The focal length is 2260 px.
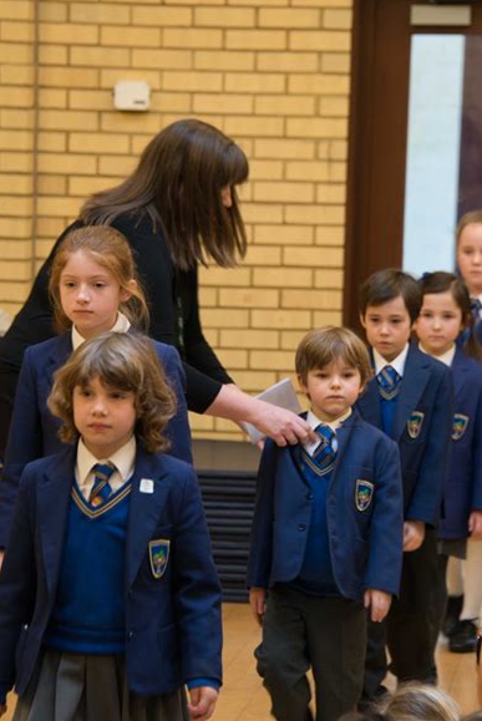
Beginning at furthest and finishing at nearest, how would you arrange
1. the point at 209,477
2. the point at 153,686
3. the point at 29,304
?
the point at 209,477 → the point at 29,304 → the point at 153,686

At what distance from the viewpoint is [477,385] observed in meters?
8.64

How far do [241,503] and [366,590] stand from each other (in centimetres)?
385

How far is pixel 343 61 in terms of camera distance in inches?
431

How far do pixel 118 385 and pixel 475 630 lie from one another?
452 cm

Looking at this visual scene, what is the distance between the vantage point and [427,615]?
25.5ft

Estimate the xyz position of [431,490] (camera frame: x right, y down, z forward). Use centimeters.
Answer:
(63, 43, 749)

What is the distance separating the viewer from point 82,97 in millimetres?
11118

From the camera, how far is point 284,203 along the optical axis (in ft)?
36.4

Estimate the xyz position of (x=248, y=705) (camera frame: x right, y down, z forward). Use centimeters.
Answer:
(3, 124, 811)

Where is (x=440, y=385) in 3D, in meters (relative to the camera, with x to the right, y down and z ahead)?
(0.67, 0.08, 7.56)

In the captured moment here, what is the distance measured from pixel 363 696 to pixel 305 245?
160 inches

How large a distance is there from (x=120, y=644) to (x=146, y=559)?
0.21 metres

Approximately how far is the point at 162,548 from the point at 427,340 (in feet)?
11.6

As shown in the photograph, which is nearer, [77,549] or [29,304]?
[77,549]

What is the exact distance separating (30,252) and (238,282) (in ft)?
3.43

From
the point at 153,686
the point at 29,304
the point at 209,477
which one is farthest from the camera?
the point at 209,477

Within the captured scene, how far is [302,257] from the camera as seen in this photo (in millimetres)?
11096

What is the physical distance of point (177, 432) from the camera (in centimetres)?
573

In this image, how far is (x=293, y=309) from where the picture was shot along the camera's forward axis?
437 inches

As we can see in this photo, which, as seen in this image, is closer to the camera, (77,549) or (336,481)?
(77,549)

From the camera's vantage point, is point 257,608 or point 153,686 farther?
point 257,608

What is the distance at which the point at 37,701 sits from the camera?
205 inches
